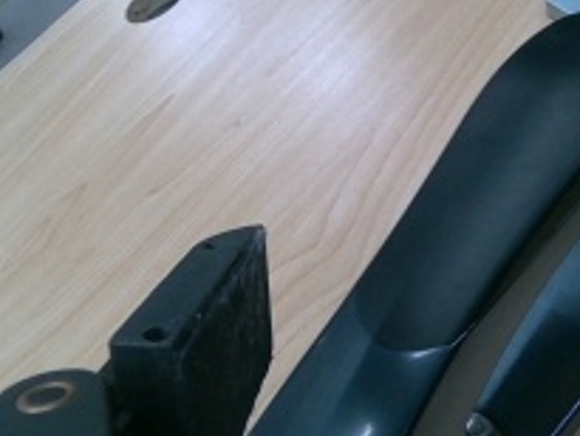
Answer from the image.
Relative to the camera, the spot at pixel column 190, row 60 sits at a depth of 0.398 m.
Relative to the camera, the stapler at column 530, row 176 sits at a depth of 0.119 m.
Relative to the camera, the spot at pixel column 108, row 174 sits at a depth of 0.366 m.
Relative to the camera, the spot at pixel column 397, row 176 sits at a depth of 0.270 m.
